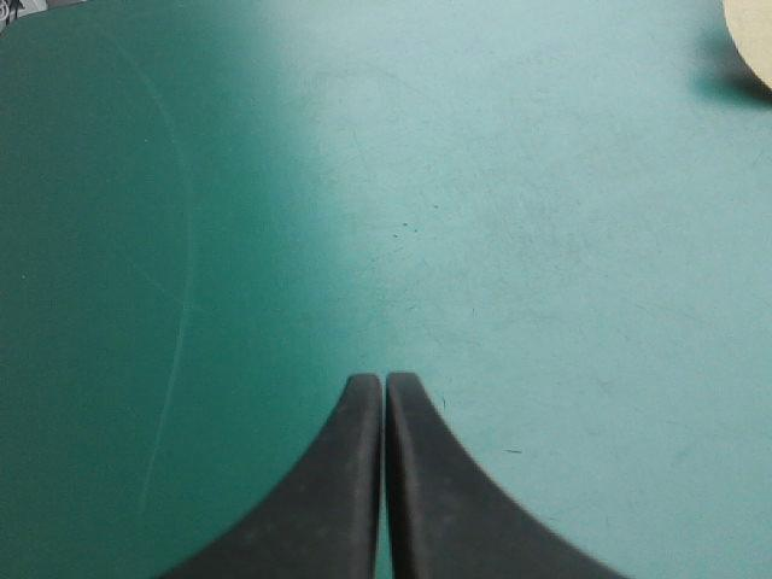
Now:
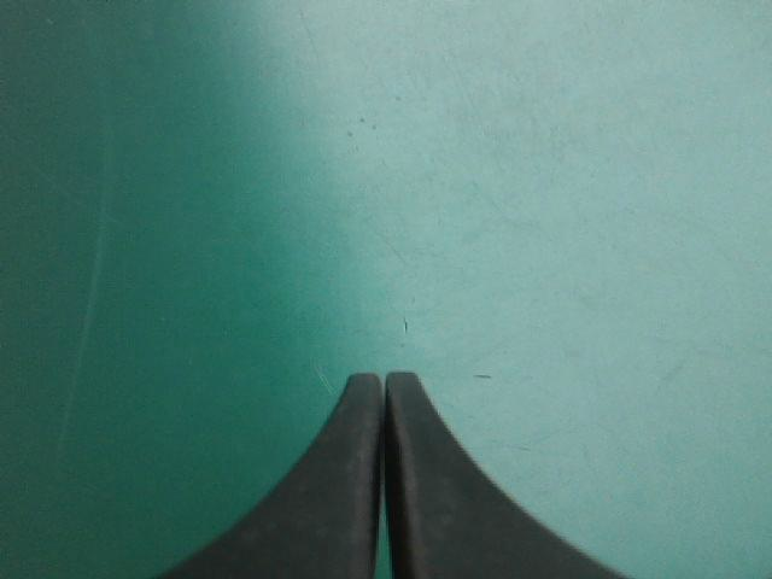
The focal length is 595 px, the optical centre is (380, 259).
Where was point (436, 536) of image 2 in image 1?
on the gripper
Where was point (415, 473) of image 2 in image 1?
on the gripper
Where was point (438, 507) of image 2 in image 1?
on the gripper
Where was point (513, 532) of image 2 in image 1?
on the gripper
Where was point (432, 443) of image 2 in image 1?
on the gripper
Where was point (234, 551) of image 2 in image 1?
on the gripper
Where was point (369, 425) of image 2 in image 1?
on the gripper
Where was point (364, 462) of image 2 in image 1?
on the gripper
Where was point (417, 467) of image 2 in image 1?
on the gripper
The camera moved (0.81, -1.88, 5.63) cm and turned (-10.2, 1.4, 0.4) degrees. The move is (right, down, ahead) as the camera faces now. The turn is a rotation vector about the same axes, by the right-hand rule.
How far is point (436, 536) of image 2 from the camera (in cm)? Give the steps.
Same point in image 1: it moves with the camera, so can't triangulate
Depth by eye ≈ 6.5 cm
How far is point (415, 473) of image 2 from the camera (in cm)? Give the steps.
Same point in image 1: it moves with the camera, so can't triangulate
Depth by eye ≈ 8.0 cm
